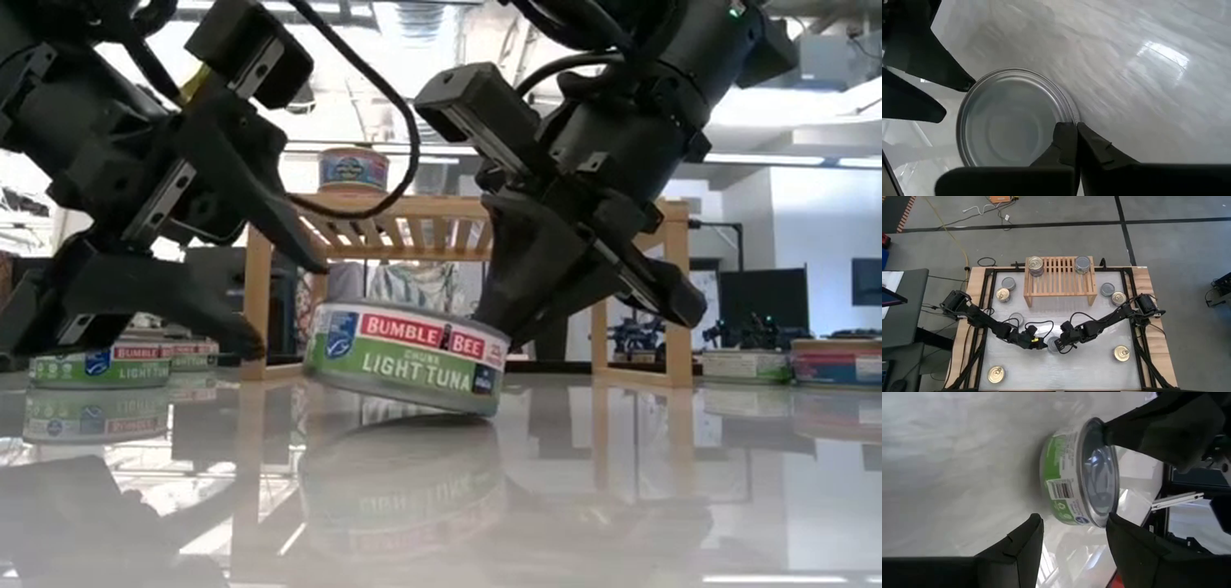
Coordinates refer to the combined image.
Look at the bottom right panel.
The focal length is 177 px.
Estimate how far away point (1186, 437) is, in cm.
13.7
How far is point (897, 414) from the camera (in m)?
0.074
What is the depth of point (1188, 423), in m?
0.130
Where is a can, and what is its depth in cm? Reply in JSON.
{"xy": [1079, 473], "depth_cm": 11.5}
